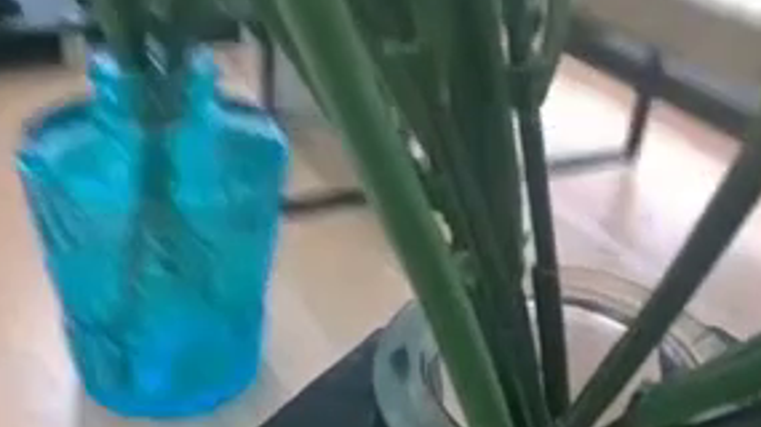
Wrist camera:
<question>Compare the depth of the blue vase and the long green stem at column 396, row 182; which is closer to the camera?</question>
<answer>The long green stem.</answer>
<question>What's the real length of the blue vase, longest dimension?</question>
<answer>10 centimetres.</answer>
<question>Does the blue vase fit in 5 centimetres of space side to side? Return a boolean.</question>
<answer>False</answer>
<question>What is the true 3D distance from the long green stem at column 396, row 182 to the blue vase at column 153, row 161?</question>
<answer>17 centimetres.</answer>
